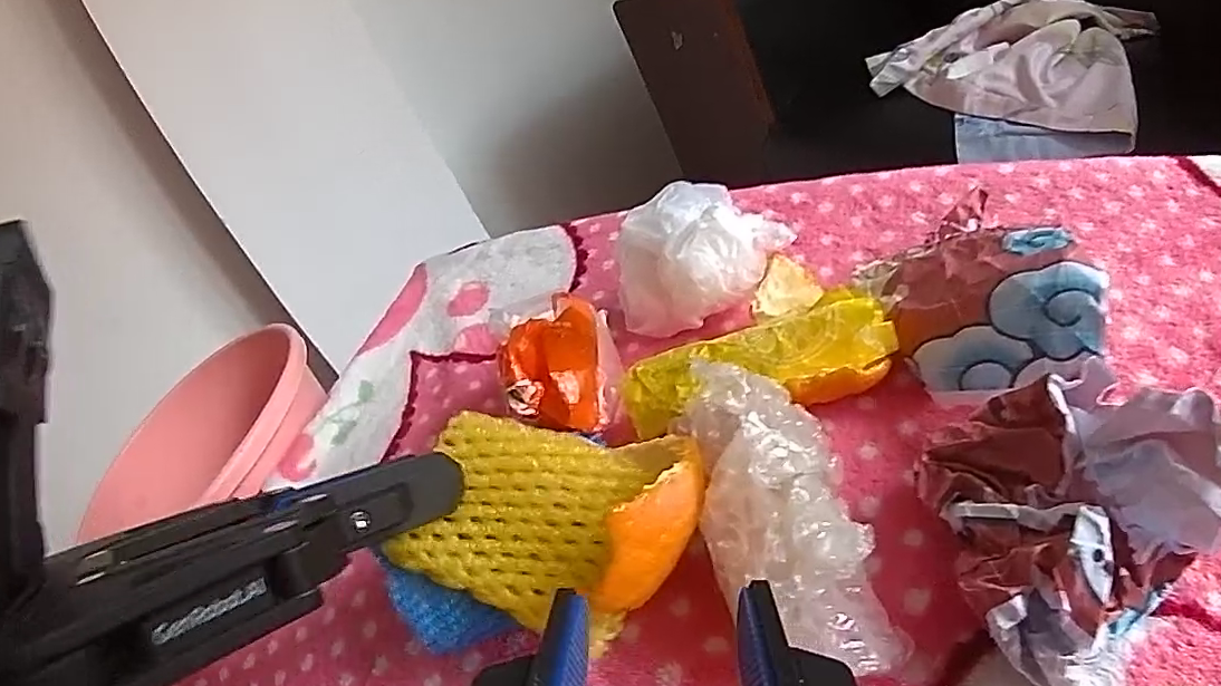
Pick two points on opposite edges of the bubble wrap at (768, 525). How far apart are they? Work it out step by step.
Physical span ≈ 3.5 cm
Endpoints: (708, 546), (841, 500)
Span in the image = √((841 − 708)² + (546 − 500)²) = 141 px
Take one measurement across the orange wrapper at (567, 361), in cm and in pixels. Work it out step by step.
Physical span ≈ 4.2 cm
Endpoints: (499, 355), (618, 367)
Span in the image = √((618 − 499)² + (367 − 355)²) = 120 px
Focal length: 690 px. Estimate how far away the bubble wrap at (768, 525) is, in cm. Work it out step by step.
Distance from the camera = focal length × physical span ÷ span in the image = 690 × 3.5 ÷ 141 = 17.1 cm
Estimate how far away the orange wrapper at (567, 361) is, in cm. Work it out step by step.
Distance from the camera = focal length × physical span ÷ span in the image = 690 × 4.2 ÷ 120 = 24.1 cm
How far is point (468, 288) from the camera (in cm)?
39.2
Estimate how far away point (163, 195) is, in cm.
67.7
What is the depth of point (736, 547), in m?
0.165
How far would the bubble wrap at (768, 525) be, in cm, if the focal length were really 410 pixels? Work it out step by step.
Distance from the camera = focal length × physical span ÷ span in the image = 410 × 3.5 ÷ 141 = 10.2 cm
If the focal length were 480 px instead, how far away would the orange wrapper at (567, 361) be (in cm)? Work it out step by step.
Distance from the camera = focal length × physical span ÷ span in the image = 480 × 4.2 ÷ 120 = 16.8 cm
